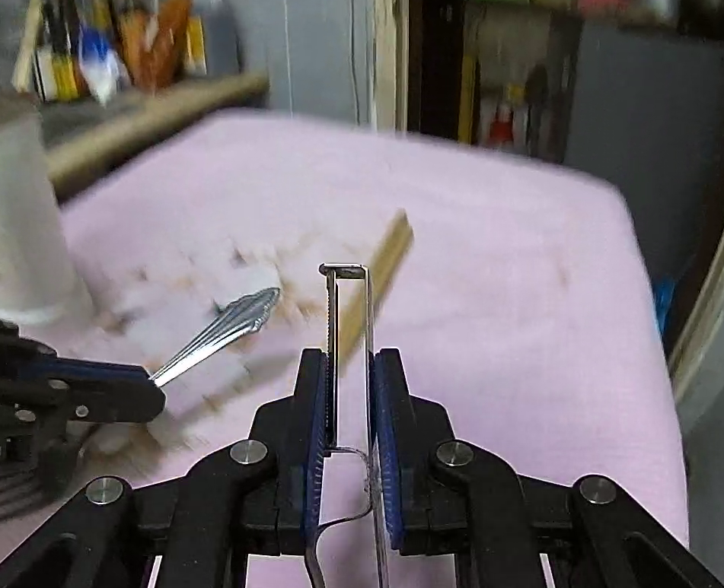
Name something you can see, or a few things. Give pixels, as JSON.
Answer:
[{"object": "wire peeler", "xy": [349, 312]}]

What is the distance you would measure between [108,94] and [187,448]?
2.566 feet

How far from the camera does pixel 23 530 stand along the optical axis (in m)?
0.138

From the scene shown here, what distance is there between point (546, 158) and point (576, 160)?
13.89 inches

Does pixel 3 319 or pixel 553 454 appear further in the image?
pixel 3 319

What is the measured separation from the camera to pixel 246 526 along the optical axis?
6.9cm

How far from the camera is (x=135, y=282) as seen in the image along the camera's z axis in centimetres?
27.8

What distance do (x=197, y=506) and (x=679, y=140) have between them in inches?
48.71

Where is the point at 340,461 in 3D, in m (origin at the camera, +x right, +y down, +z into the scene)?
(-0.008, 0.068, 0.183)

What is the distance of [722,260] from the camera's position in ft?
2.374

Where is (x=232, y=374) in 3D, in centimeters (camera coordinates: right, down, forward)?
(-6.3, 4.1, 22.3)

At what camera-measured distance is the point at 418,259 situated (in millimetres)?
301

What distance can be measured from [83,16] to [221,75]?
0.341 m

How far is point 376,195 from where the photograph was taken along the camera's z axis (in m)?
0.367

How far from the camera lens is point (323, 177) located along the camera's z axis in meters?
0.391

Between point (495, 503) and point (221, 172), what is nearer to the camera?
point (495, 503)

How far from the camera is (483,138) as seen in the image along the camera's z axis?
5.696 ft
